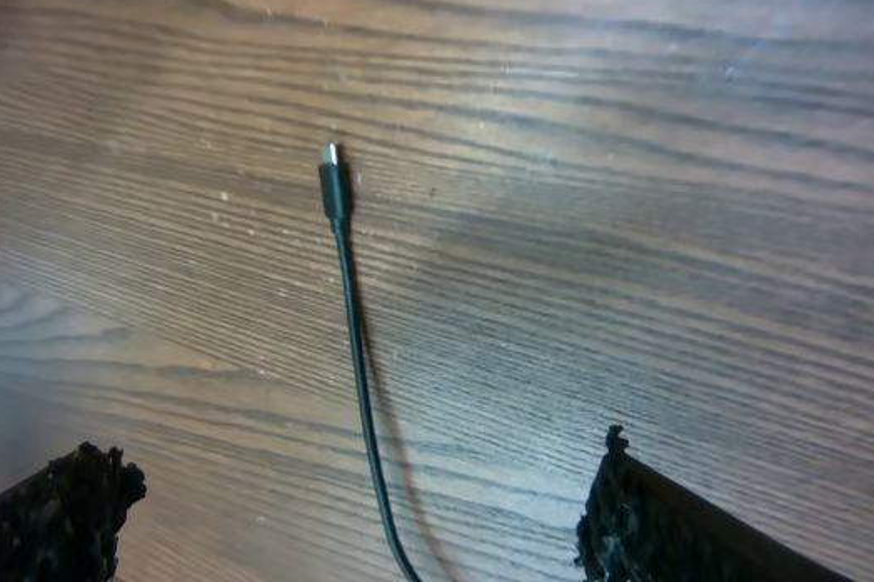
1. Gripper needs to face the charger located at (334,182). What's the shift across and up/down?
Correction is 1.0cm to the left and 2.0cm up.
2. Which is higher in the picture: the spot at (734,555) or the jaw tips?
In the picture, the jaw tips appear higher than the spot at (734,555).
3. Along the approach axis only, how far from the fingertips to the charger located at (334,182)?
About 12.5cm.
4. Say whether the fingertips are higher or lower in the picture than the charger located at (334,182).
In the picture, the fingertips appear lower than the charger located at (334,182).
